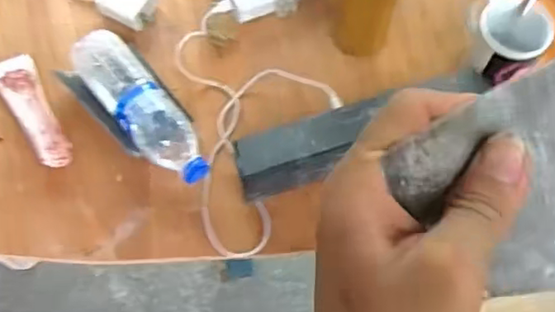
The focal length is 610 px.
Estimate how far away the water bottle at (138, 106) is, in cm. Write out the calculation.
Edge pixels: (79, 39), (197, 182)
Actual size ≈ 21.3 cm
Size in pixels = √((197 - 79)² + (182 - 39)²) = 185 px
Depth = focal length × actual size / size in pixels = 610 × 21.3 / 185 = 70.2 cm
